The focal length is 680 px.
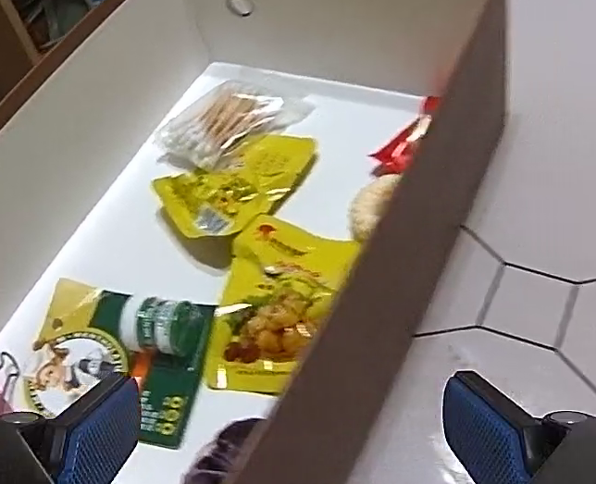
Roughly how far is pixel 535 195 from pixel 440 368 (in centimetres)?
13.1

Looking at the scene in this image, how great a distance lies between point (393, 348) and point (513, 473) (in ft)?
0.748

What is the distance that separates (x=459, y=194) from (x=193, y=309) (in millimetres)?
158

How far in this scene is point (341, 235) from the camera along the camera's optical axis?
16.27 inches

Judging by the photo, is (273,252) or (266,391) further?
(273,252)

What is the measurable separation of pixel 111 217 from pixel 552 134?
30.2 centimetres

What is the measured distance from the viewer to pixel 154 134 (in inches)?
19.95

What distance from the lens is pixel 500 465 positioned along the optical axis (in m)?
0.108

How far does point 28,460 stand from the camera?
3.23 inches

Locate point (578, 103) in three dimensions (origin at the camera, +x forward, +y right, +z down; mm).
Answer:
(447, 196, -95)

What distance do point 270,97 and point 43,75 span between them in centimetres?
16.3

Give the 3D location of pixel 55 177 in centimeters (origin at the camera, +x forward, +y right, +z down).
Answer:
(42.9, -15.8, -4.1)

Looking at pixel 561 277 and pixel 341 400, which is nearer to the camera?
pixel 341 400

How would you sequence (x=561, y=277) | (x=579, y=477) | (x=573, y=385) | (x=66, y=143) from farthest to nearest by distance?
(x=66, y=143) > (x=561, y=277) > (x=573, y=385) > (x=579, y=477)

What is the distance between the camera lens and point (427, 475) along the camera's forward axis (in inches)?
12.49

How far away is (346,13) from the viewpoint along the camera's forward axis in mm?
444

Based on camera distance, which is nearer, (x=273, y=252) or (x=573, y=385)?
(x=573, y=385)

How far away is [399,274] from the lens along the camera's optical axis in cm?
30.6

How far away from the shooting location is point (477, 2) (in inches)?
15.27

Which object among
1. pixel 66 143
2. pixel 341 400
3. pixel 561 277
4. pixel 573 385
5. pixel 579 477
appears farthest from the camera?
pixel 66 143

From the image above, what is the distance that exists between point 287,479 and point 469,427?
14.5 centimetres

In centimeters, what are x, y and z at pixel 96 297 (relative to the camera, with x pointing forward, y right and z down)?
(41.1, -12.3, 3.4)

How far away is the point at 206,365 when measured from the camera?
1.215 feet
